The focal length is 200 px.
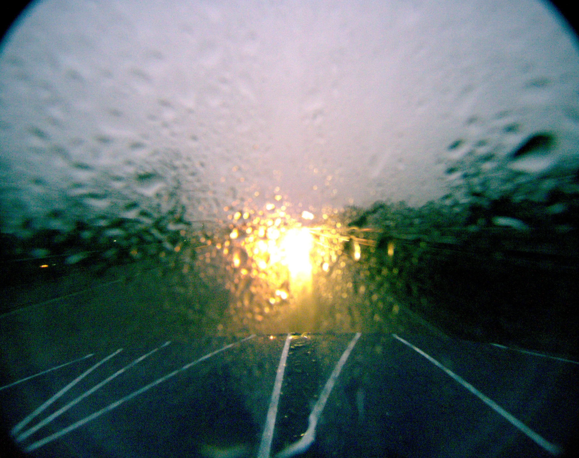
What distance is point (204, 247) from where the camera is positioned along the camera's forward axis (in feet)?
65.8

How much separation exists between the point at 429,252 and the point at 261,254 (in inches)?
369

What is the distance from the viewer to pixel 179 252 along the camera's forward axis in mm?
15625

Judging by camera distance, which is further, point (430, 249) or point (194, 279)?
point (194, 279)

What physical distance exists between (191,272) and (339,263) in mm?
6331

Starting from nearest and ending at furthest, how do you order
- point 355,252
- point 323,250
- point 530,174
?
1. point 355,252
2. point 323,250
3. point 530,174

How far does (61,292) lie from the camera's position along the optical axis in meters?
6.13

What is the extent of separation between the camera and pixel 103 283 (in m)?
7.08

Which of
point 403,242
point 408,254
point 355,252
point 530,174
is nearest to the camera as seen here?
point 408,254

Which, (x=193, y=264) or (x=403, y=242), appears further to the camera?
(x=193, y=264)

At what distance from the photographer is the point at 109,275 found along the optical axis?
8.40 meters

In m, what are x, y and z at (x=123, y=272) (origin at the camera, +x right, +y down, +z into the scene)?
(-7.34, 1.78, 8.92)

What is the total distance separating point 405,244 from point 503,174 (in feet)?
85.5

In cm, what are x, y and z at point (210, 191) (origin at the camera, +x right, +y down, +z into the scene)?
(-939, -464, 2376)

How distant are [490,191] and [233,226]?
5785 cm

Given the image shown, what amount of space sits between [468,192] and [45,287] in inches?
1487

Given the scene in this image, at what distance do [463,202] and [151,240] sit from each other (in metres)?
35.0

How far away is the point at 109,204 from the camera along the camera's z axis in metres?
18.3

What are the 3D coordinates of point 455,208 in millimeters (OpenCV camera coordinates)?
(22510, -3145, 27735)

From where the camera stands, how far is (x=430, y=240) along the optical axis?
5.99 metres

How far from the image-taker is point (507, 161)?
1975 cm

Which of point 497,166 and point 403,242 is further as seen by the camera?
point 497,166

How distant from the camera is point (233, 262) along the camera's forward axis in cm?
1051
